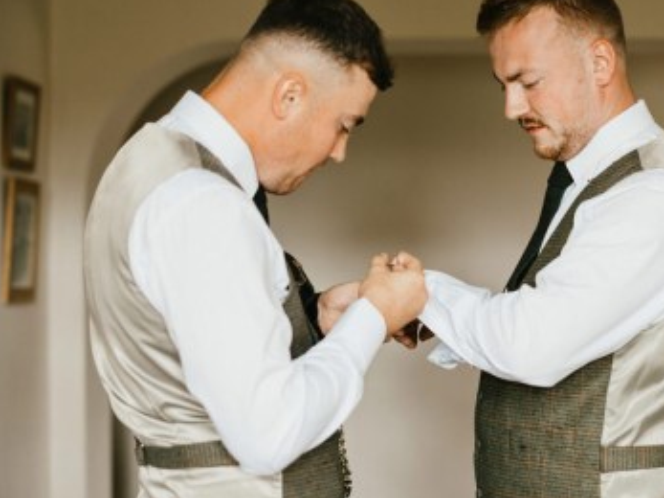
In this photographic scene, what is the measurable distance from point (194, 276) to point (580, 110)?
2.61ft

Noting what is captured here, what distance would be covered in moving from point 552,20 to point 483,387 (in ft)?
1.94

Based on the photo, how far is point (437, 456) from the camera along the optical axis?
188 inches

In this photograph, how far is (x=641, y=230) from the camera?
1703 mm

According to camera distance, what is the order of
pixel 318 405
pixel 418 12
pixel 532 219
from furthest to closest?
pixel 532 219 → pixel 418 12 → pixel 318 405

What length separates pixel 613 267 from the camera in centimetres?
168

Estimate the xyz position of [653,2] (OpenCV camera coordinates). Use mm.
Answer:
(1005, -770, 3709)

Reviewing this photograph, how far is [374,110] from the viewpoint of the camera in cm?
479

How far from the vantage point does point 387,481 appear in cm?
481

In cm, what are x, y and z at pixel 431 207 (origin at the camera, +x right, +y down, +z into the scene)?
(40, -16, 478)

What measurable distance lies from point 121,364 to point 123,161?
252 mm

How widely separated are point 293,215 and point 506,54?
9.72 ft

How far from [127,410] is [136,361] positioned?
0.28 ft

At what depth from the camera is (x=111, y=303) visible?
1.49 m

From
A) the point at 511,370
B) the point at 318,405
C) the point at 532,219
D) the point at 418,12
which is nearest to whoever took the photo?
the point at 318,405

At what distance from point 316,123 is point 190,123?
17cm

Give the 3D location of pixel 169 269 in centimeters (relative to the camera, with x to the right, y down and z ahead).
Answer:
(-18, 2, 139)

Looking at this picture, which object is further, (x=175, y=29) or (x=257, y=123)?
(x=175, y=29)

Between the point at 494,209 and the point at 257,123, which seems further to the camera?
the point at 494,209

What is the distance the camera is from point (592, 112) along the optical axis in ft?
6.20

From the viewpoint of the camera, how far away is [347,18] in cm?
158

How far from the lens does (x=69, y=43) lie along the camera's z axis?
387 centimetres

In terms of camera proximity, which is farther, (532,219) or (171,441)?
(532,219)
